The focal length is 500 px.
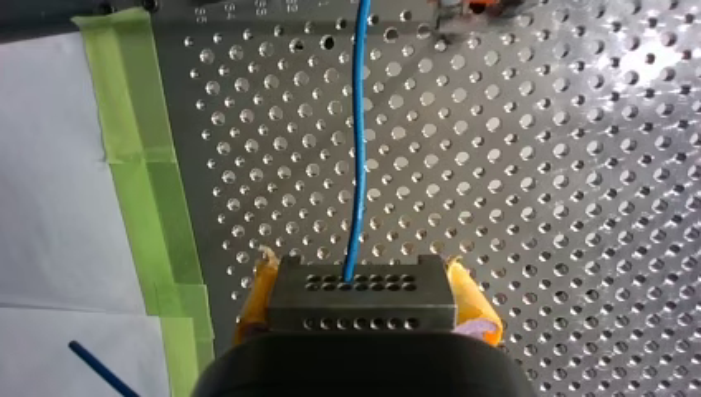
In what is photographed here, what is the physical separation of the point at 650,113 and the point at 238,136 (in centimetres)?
26.0

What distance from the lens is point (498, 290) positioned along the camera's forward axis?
344mm

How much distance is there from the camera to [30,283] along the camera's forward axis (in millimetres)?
393

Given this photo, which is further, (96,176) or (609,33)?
(96,176)

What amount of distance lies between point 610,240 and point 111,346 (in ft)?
1.245

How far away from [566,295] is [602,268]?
2.9 centimetres

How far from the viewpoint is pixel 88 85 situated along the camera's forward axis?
341 millimetres

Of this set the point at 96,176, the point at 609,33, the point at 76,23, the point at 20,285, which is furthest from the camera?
the point at 20,285

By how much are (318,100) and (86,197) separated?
7.35 inches

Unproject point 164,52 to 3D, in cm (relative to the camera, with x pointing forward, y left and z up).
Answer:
(32.8, 12.3, 10.5)

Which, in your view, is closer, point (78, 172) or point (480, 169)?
point (480, 169)

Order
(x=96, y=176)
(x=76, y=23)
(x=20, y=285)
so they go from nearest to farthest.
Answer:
(x=76, y=23)
(x=96, y=176)
(x=20, y=285)

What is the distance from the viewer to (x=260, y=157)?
0.339 meters

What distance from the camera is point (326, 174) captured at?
0.337 meters

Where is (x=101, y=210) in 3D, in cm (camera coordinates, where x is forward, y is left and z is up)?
(36.5, 18.3, 0.1)

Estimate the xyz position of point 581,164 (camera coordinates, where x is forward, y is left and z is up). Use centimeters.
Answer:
(31.8, -14.5, 3.0)

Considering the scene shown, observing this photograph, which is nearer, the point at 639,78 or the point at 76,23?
the point at 639,78

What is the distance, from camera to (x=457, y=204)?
1.087 ft

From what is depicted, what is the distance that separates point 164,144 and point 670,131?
12.83 inches

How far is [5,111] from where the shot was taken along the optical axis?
35.4cm

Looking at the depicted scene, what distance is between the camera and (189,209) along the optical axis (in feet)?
1.169

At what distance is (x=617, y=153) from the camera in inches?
12.22

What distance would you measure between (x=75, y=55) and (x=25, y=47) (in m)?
0.037
